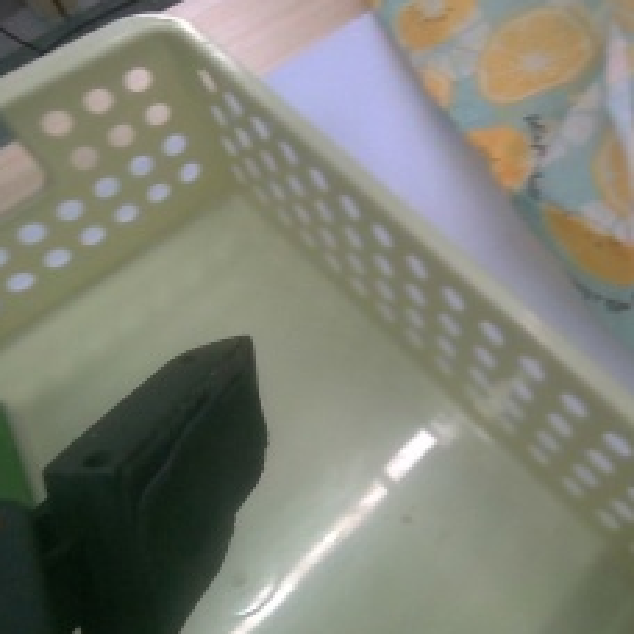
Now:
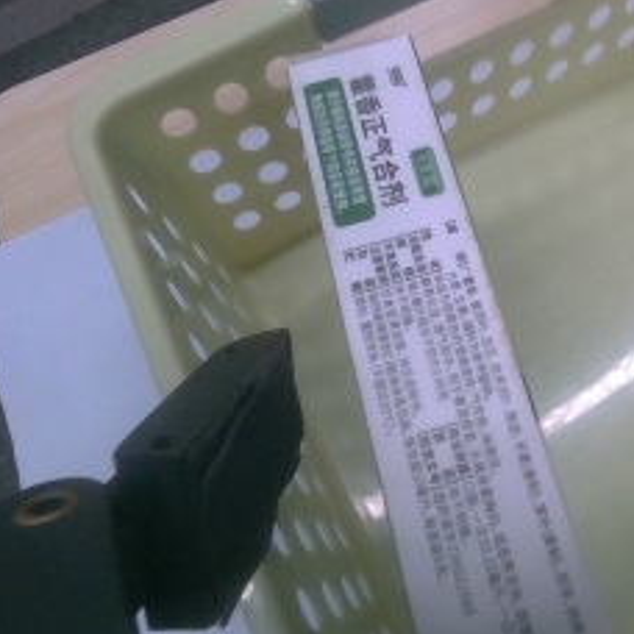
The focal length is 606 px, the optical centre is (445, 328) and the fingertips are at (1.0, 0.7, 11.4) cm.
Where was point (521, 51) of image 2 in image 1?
[30, 233]
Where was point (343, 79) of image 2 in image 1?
out of view
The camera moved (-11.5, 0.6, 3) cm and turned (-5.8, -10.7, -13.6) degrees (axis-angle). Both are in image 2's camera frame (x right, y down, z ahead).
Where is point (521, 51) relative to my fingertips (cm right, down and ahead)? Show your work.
Match in image 1: (30, 233)
Lens distortion: small
Without the rotation = (30, 233) rotated by (5.8, 10.7, 13.6) degrees = (207, 105)
Parallax in x = 207 - 521 = -314 px
Pixels from centre = 207 - 445 = -238 px
Depth = (focal length * move right - pixels from centre * move ahead) / parallax = (606 * (-11.5) - (-238) * 3) / (-314) = (-6969 - (-714)) / (-314) = -6255 / (-314) = 19.9 cm
Right of the camera = (x - centre x) * depth / focal length = (521 - 445) * 19.9 / 606 = 2.5 cm
Down from the camera = (y - centre y) * depth / focal length = (51 - 328) * 19.9 / 606 = -9.1 cm
Offset = (right, down, depth) - fingertips = (2.5, -9.1, 19.9) - (1.0, 0.7, 11.4) = (1.5, -9.8, 8.5) cm
Would closing now pinch that exact spot? no
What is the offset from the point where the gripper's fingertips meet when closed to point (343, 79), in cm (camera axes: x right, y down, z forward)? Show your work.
Match in image 1: out of view, so can't triangulate
Depth by eye ≈ 12.6 cm
Right of the camera = (x - centre x) * depth / focal length = (343 - 445) * 12.6 / 606 = -2.1 cm
Down from the camera = (y - centre y) * depth / focal length = (79 - 328) * 12.6 / 606 = -5.2 cm
Offset = (right, down, depth) - fingertips = (-2.1, -5.2, 12.6) - (1.0, 0.7, 11.4) = (-3.1, -5.9, 1.2) cm
Would closing now pinch that exact spot? no
